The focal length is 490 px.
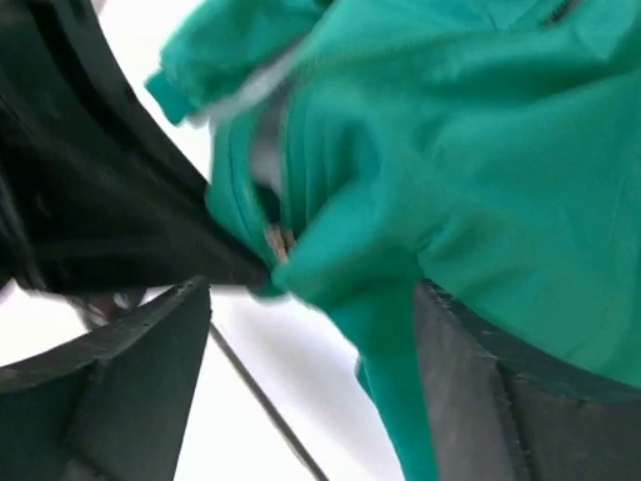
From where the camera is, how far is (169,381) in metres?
0.113

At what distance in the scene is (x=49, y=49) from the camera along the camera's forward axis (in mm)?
151

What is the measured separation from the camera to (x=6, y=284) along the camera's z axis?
0.174 meters

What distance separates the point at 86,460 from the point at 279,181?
111 mm

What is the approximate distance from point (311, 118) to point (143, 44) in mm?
483

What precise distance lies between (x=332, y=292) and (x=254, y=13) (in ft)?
0.992

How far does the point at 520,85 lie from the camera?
0.214 meters

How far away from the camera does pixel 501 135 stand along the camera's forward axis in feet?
0.622

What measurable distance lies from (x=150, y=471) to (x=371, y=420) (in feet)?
0.754

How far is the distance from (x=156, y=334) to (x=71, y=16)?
11.5 cm

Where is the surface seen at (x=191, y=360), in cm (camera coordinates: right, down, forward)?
(-3.4, 3.2, 13.1)

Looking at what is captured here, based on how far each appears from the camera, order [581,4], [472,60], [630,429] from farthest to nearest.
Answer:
[581,4] → [472,60] → [630,429]

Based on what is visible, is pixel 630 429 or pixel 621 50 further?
pixel 621 50

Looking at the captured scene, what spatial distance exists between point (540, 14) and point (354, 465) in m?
0.286

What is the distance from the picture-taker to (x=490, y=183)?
18.3 centimetres

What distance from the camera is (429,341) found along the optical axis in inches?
4.89

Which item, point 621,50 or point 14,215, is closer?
point 14,215

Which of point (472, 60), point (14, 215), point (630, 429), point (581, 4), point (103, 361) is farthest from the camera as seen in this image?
point (581, 4)

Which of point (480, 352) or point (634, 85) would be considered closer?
point (480, 352)

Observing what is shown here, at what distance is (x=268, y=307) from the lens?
0.380m

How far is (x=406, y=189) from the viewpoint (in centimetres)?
15.6

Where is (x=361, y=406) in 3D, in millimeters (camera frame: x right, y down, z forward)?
(27, 107, 318)

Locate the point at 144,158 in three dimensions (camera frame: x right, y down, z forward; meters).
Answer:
(-0.062, -0.029, 0.173)
